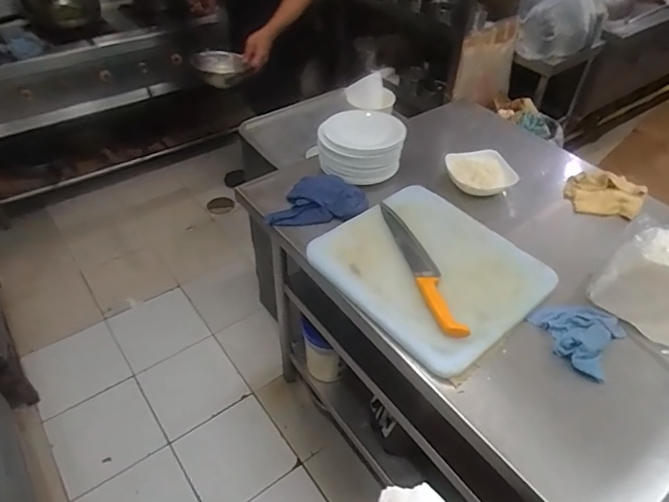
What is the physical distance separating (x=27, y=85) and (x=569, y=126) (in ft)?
7.93

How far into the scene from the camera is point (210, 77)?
4.746 feet

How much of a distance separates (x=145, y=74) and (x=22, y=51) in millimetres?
420

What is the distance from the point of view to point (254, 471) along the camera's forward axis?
5.046ft

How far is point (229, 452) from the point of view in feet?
5.19

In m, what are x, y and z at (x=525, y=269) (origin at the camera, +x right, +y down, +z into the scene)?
(0.361, 0.034, 0.936)

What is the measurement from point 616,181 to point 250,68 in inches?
41.95

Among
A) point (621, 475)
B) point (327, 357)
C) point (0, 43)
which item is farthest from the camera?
point (0, 43)

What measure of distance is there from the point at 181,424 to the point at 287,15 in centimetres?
132.2

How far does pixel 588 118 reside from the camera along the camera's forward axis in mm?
2582

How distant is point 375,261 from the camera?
0.97 metres

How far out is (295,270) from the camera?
1.42 metres

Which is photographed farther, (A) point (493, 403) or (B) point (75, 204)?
(B) point (75, 204)

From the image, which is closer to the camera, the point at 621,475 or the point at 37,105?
the point at 621,475

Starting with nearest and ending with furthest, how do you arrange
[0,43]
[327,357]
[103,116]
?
[327,357] < [0,43] < [103,116]

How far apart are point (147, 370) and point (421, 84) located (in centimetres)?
159.8

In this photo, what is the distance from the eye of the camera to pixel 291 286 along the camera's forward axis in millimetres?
1392

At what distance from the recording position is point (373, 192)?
114.3 cm

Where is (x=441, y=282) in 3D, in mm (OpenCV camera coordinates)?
(198, 58, 912)

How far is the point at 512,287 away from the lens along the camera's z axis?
91.4 cm

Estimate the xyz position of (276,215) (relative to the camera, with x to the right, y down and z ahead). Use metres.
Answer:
(-0.126, -0.077, 1.089)

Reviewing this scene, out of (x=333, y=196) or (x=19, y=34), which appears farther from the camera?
(x=19, y=34)

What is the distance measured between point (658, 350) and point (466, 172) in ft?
1.80
